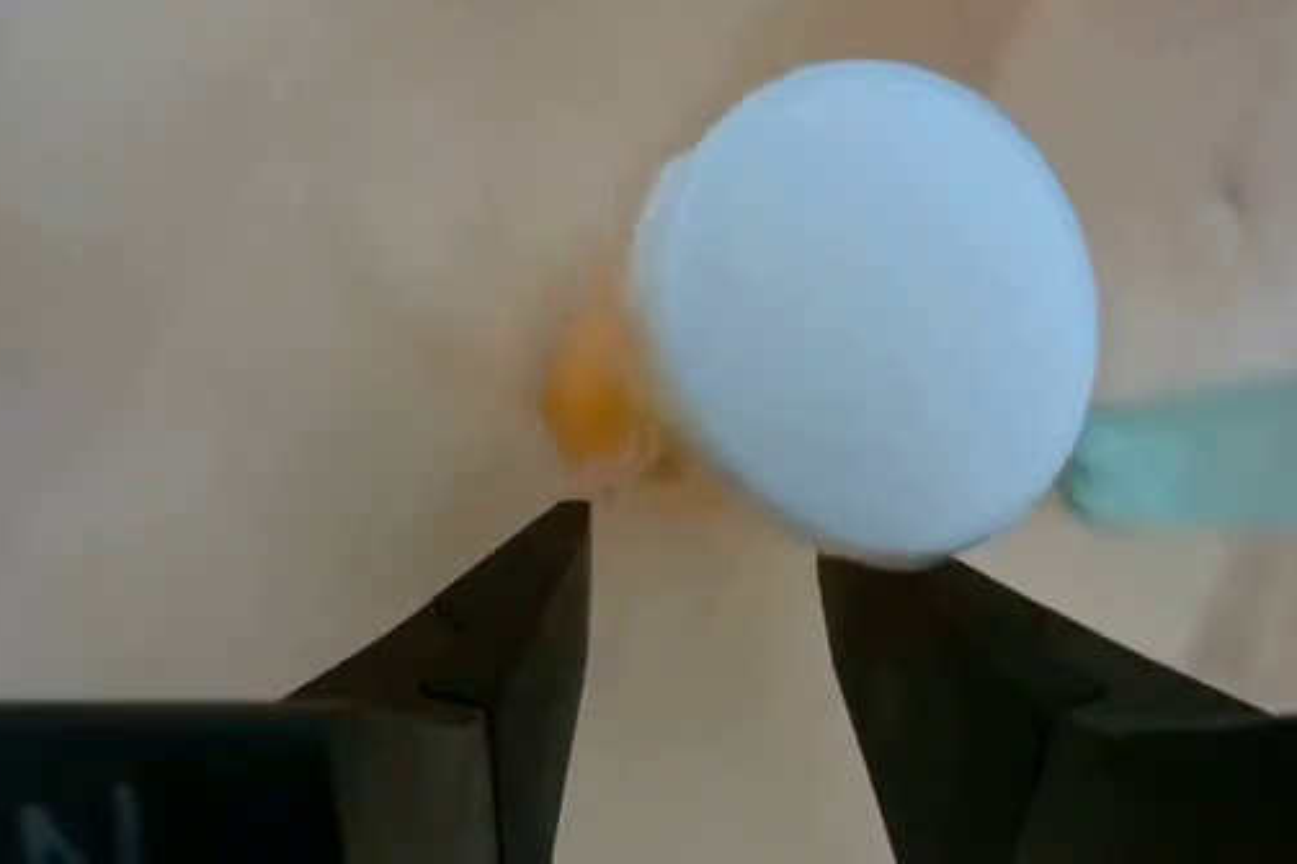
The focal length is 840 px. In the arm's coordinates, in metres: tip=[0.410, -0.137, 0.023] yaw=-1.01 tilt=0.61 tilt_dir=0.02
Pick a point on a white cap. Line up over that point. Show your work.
White cap: pixel (862, 287)
Going straight down, the gripper lands at: (703, 553)
Error right in the picture ≈ -0.006 m, after correcting for the viewing angle (in raw pixels, the point is right of the landing spot)
Error up in the picture ≈ 0.022 m
Picture right, in the arm's axes = (cos(yaw), sin(yaw)) = (cos(-1.01), sin(-1.01)) = (0.532, -0.847)
Picture up, in the arm's axes = (-sin(yaw), cos(yaw)) = (0.847, 0.532)
Move = error right × picture right + error up × picture up = -0.006 × (0.532, -0.847) + 0.022 × (0.847, 0.532) = (0.015, 0.017) m
New position = tip + move = (0.410, -0.137) + (0.015, 0.017) = (0.425, -0.120) m
Distance to move = √(0.015² + 0.017²) = 0.023 m
Lined up already (within 0.02 m)? 0.023 ≥ 0.02, so no
